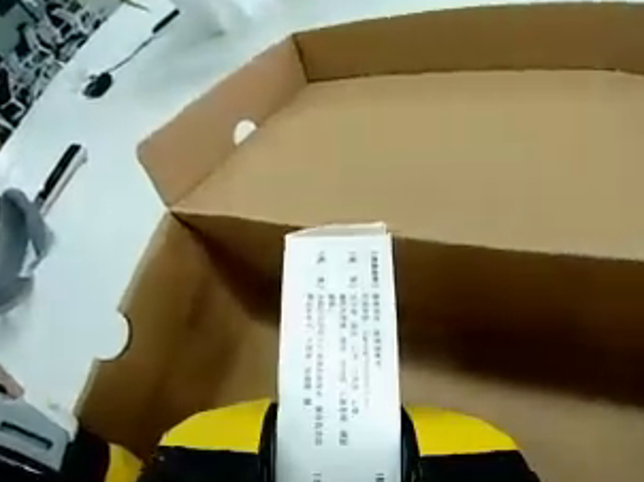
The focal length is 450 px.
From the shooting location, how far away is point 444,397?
7.83 inches

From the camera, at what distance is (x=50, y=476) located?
0.160 meters

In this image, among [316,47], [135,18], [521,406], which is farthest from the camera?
[135,18]

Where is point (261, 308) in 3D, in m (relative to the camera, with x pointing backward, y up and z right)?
(-0.277, -0.042, -0.037)

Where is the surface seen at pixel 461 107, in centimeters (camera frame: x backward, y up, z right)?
(-21.3, 6.7, 7.1)

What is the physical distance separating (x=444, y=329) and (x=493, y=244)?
8.3 cm

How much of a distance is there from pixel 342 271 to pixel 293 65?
0.234m

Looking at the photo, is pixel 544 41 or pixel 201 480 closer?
pixel 201 480

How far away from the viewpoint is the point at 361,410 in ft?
0.296

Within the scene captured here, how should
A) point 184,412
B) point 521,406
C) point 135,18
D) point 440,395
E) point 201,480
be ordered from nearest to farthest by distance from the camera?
1. point 201,480
2. point 521,406
3. point 440,395
4. point 184,412
5. point 135,18

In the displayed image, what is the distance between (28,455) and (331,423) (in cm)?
16.3

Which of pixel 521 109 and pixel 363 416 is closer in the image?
pixel 363 416

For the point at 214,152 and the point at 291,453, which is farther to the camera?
the point at 214,152

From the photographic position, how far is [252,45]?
20.86 inches

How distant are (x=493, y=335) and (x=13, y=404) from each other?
0.219 m

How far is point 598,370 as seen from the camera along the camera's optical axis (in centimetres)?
16.6

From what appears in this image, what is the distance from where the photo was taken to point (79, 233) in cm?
49.4

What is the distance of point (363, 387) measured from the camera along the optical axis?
0.092 meters

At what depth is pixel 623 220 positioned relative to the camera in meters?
0.120

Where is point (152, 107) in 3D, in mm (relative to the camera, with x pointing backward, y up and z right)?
(-588, 186, -241)

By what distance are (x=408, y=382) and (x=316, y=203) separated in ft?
0.326

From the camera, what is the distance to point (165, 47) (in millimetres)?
733

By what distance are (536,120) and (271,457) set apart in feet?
0.571
